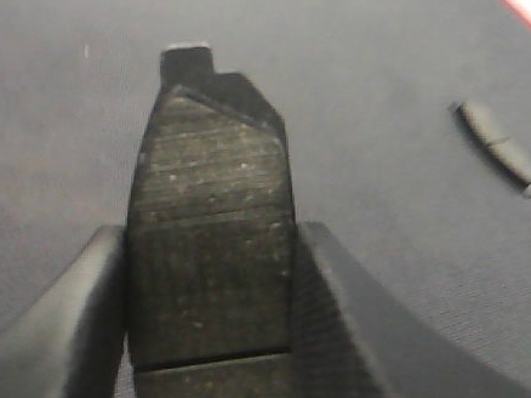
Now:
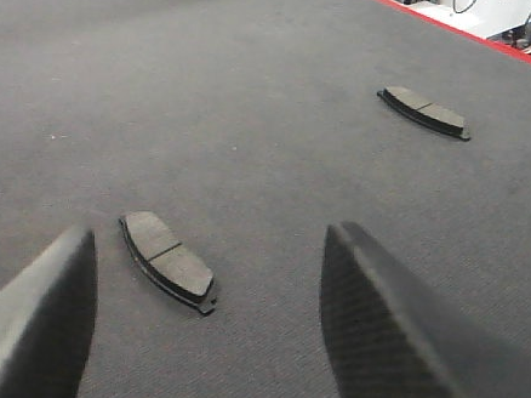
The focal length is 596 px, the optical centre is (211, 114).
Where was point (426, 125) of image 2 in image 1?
[492, 162]
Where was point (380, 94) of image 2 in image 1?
[454, 107]
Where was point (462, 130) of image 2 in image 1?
[530, 184]
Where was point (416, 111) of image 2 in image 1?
[488, 145]
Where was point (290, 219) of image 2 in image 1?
hidden
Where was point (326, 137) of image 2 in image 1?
[379, 145]
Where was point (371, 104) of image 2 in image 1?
[440, 116]
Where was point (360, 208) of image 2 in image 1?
[389, 246]
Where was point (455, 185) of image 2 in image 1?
[500, 249]
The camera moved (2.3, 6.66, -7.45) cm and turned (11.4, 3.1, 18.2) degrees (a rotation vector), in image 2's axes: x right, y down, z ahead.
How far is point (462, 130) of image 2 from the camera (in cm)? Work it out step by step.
Same point in image 1: (530, 184)
Lens distortion: small
Corrected for the turn = (530, 184) rotated by (-11.4, -3.1, -18.2) degrees = (522, 203)
Disparity in y = 203 - 130 = 73 px
Pixels from centre = 203 - 114 = 89 px
Depth = (focal length × move down - pixels from centre × move ahead) / disparity = (596 × 6.66 - 89 × (-7.45)) / 73 = (3969.36 - (-663.05)) / 73 = 4632.41 / 73 = 63.5 cm
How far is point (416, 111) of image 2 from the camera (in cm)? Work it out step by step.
Same point in image 1: (488, 145)
Lens distortion: small
Corrected for the turn = (488, 145) rotated by (-11.4, -3.1, -18.2) degrees = (469, 179)
Disparity in y = 179 - 111 = 68 px
Pixels from centre = 179 - 114 = 65 px
Depth = (focal length × move down - pixels from centre × move ahead) / disparity = (596 × 6.66 - 65 × (-7.45)) / 68 = (3969.36 - (-484.25)) / 68 = 4453.61 / 68 = 65.5 cm
